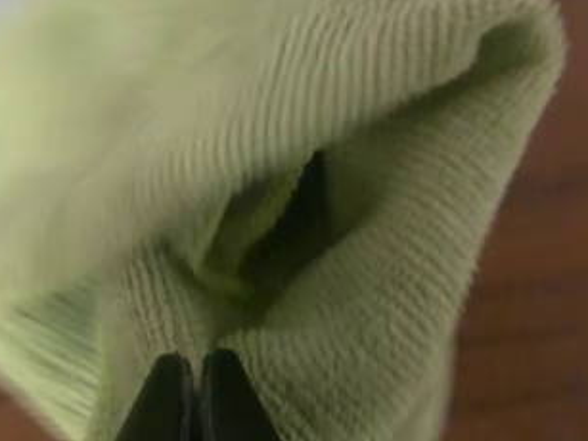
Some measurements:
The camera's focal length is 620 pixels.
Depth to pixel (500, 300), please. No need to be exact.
approx. 18 cm
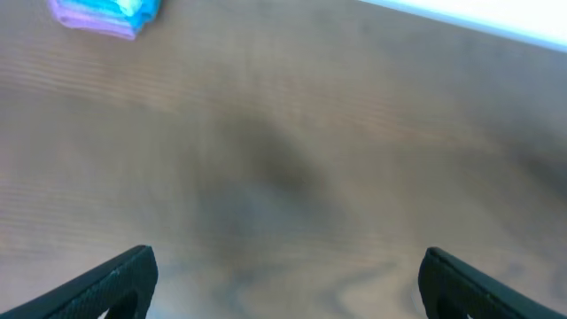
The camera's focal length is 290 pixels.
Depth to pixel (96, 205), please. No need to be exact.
approx. 30 cm
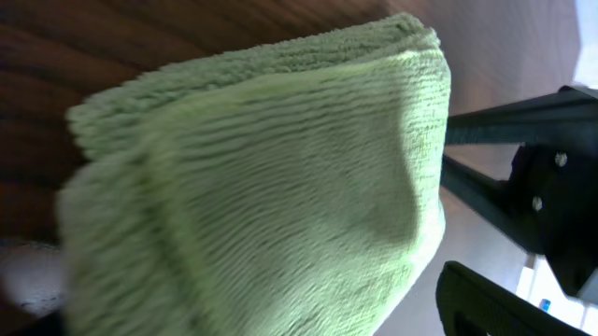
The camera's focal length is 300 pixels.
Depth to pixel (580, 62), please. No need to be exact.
approx. 74 cm
